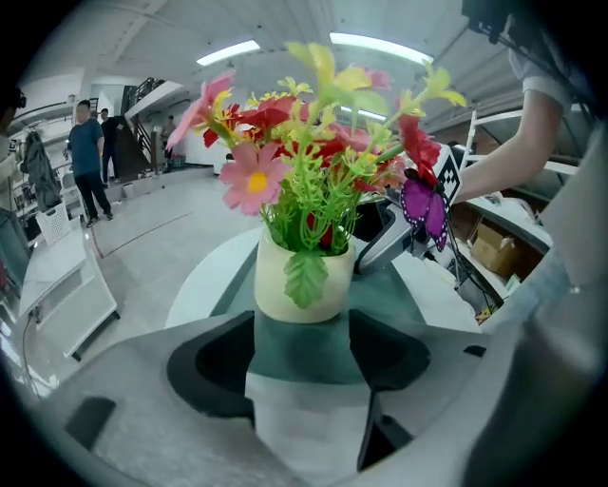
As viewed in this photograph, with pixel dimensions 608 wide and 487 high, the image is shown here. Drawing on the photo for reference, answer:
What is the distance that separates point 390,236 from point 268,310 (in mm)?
146

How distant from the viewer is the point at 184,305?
0.12 metres

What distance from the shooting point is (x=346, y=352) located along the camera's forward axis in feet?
0.38

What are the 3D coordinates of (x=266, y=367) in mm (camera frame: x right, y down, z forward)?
(-31, 104, 93)

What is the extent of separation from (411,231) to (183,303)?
0.840 feet

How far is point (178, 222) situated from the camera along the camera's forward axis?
4.845ft

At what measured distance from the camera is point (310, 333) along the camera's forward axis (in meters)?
0.13

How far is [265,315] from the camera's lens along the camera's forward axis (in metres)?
0.14

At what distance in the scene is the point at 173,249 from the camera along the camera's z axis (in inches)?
42.82

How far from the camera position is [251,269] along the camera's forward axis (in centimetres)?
18.9

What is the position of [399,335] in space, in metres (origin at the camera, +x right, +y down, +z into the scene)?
(0.043, 0.042, 0.051)

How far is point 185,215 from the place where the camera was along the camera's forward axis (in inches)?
64.53

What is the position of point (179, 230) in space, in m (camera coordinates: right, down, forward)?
(-1.453, -0.123, 1.345)

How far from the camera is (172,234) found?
4.135 ft
